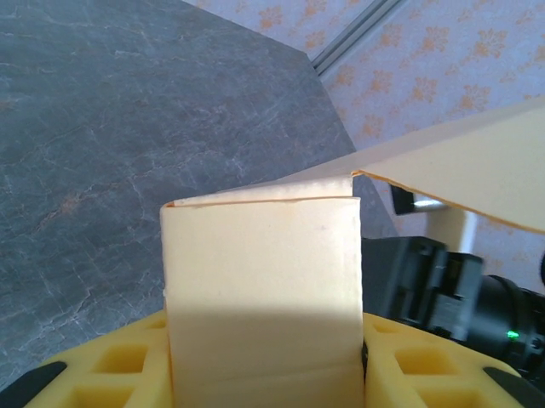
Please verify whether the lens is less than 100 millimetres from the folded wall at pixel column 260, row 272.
Yes

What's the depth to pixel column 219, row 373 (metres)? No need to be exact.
0.06 metres.

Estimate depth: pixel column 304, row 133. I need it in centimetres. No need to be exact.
The camera is 59 centimetres from pixel column 304, row 133.

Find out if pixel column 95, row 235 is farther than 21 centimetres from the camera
Yes

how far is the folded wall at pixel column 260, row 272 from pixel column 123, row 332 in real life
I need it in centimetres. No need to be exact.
Around 4 centimetres.

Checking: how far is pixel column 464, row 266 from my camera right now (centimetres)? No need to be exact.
It's roughly 16 centimetres from the lens.

